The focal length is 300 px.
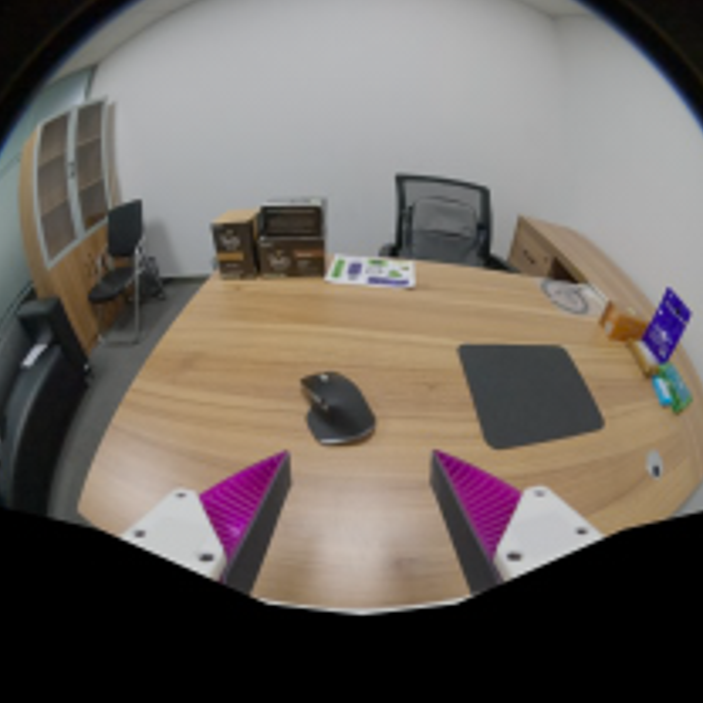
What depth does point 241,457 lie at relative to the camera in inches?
13.20

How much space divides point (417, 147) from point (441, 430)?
163.7 cm

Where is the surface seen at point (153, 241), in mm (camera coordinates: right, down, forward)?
(-1591, -865, 1843)

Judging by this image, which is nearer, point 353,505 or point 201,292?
point 353,505

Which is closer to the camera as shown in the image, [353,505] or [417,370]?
[353,505]

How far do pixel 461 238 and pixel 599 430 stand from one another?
882 millimetres

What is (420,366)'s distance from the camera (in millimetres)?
459

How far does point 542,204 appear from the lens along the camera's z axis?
4.721 feet

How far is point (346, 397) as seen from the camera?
0.366m

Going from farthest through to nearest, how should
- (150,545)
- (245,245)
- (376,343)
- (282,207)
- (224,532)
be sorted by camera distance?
(245,245), (282,207), (376,343), (224,532), (150,545)

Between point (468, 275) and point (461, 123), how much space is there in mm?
1272

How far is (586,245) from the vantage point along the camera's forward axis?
1.085 m

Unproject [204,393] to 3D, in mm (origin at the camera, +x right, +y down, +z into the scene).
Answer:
(-223, 64, 406)

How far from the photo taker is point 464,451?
1.139ft

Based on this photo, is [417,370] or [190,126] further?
[190,126]

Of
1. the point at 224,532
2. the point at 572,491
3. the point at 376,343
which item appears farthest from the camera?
the point at 376,343

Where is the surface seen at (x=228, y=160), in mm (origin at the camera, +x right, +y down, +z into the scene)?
(-801, -1209, 1469)

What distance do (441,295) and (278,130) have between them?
1.530 m

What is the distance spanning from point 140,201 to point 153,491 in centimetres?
190.2

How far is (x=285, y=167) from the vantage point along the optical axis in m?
1.510

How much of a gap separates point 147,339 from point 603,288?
7.882ft

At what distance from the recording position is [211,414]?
14.99 inches

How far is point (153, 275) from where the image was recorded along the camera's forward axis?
1.797 m
